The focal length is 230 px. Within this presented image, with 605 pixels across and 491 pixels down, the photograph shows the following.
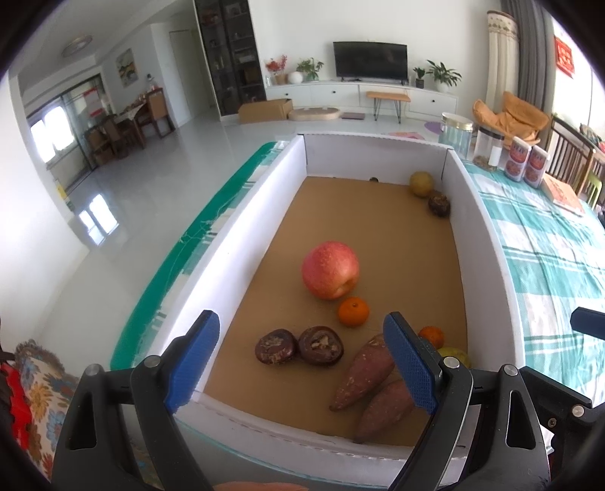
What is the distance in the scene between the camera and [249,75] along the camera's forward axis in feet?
7.755

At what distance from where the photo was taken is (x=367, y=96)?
207.8 cm

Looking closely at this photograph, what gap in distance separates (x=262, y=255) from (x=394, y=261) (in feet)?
0.610

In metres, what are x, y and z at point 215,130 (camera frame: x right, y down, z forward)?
(-1.143, -1.620, 2.736)

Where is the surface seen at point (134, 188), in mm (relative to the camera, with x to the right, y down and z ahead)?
(-1814, -678, 2037)

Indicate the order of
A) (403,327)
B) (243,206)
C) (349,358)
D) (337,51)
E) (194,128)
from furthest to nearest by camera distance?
1. (194,128)
2. (337,51)
3. (243,206)
4. (349,358)
5. (403,327)

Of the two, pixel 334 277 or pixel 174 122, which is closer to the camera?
pixel 334 277

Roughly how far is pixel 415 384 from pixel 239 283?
0.237 meters

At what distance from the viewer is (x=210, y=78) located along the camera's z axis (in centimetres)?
244.0

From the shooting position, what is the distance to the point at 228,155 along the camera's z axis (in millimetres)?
2063

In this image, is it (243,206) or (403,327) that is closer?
(403,327)

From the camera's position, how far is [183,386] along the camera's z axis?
0.064 m

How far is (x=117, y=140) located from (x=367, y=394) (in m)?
4.667

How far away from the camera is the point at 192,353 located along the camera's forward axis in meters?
0.076

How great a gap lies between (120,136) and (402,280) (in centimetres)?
447.1

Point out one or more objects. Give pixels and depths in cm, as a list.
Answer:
- white box (242, 242): 26.9 cm

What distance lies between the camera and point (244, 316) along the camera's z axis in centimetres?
27.2

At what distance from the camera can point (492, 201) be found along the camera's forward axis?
37.9cm
